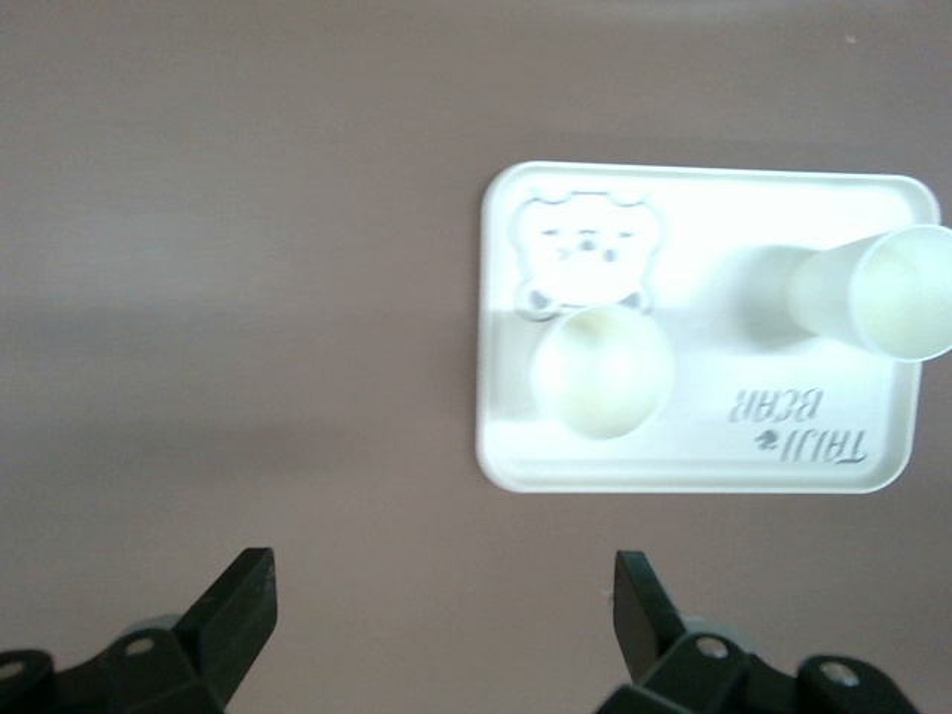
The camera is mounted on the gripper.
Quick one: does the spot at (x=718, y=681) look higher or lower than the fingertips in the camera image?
The spot at (x=718, y=681) is lower in the camera image.
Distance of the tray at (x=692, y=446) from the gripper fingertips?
The fingertips are 11.6 inches from the tray at (x=692, y=446).
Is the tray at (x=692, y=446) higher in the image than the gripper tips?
Yes.
